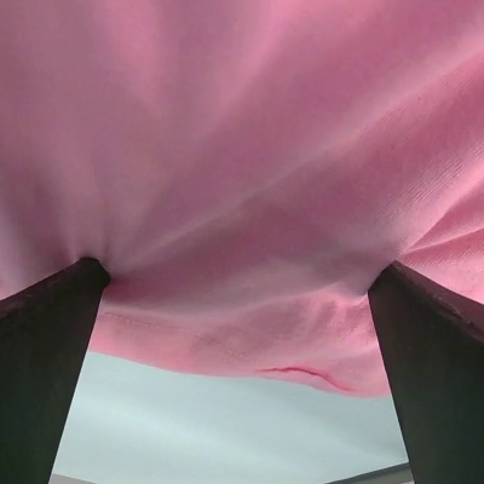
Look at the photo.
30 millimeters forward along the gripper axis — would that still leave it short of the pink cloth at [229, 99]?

No

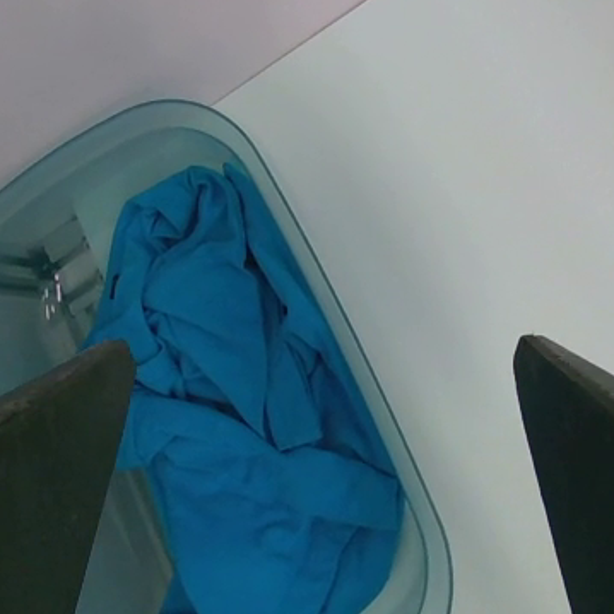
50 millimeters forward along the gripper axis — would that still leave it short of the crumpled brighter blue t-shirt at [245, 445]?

Yes

